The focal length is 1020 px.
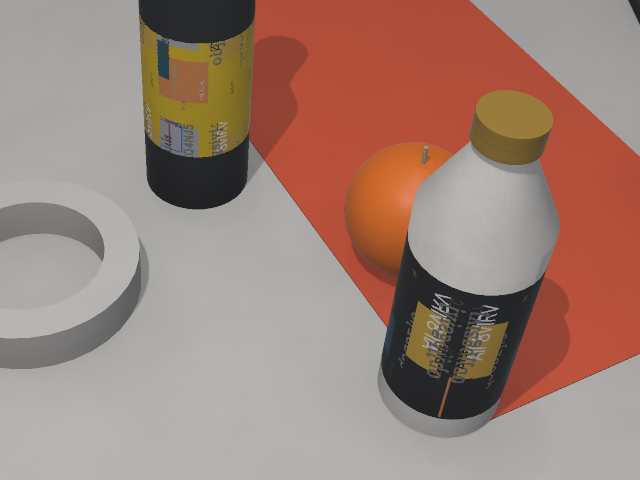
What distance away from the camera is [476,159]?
15.84 inches

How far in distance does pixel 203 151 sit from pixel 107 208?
2.38 inches

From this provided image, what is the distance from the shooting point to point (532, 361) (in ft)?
1.752

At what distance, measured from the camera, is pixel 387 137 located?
652 mm

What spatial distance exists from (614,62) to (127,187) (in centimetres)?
36.4

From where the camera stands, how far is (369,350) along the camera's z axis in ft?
1.742

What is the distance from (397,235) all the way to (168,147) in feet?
0.454

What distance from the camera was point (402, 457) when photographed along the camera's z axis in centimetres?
48.7

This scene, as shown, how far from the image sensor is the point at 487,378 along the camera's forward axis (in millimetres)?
467

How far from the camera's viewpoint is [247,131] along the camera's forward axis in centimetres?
58.0

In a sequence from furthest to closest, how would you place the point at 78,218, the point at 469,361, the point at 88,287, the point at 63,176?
the point at 63,176 > the point at 78,218 > the point at 88,287 > the point at 469,361

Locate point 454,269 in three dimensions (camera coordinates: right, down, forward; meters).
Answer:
(0.055, 0.012, 0.417)

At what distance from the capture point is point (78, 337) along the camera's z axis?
0.502m

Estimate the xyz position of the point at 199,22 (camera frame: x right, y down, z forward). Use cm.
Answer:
(-5.9, -10.7, 50.2)

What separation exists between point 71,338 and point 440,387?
7.09 inches

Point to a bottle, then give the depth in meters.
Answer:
(471, 271), 0.414 meters

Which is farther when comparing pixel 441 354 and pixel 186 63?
pixel 186 63

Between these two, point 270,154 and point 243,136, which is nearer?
point 243,136
